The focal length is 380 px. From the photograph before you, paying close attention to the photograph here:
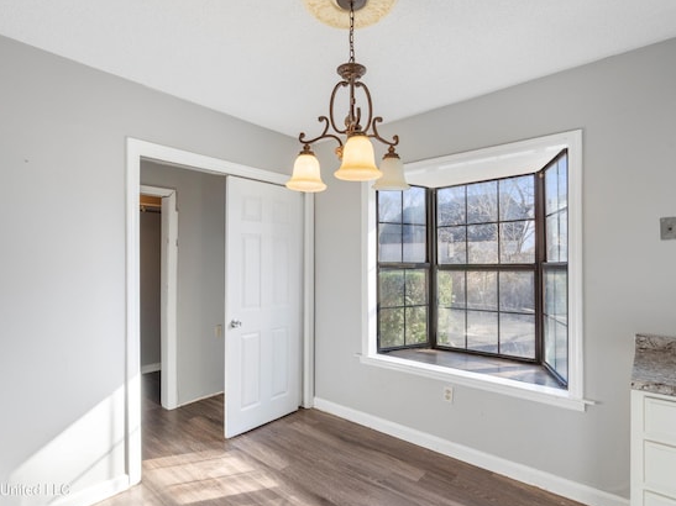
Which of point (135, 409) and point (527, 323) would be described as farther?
point (527, 323)

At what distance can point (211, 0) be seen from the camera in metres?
1.64

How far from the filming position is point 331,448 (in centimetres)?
275

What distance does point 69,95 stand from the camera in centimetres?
220

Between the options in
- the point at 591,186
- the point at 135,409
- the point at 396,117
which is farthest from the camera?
the point at 396,117

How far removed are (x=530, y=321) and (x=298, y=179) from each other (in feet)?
7.63

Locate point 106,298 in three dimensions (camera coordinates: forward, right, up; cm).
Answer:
(232, -137, -27)

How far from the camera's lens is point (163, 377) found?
358 cm

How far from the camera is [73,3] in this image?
67.1 inches

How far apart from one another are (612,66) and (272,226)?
2.57 metres

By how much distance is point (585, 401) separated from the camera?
202cm

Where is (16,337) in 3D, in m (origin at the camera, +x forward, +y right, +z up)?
(2.01, -1.62, -0.43)

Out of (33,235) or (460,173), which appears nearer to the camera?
(33,235)

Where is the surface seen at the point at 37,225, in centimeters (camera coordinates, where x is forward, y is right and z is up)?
(208, -158, 15)

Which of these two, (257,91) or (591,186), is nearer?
(591,186)

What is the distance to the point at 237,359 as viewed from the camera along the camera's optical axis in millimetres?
3009

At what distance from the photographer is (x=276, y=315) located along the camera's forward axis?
10.8 feet

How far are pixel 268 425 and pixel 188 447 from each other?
2.06ft

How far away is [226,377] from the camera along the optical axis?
2959 millimetres

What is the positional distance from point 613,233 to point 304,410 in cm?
282

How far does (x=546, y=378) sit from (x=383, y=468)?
50.1 inches

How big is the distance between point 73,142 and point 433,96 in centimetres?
220

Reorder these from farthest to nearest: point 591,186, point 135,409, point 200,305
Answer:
point 200,305, point 135,409, point 591,186
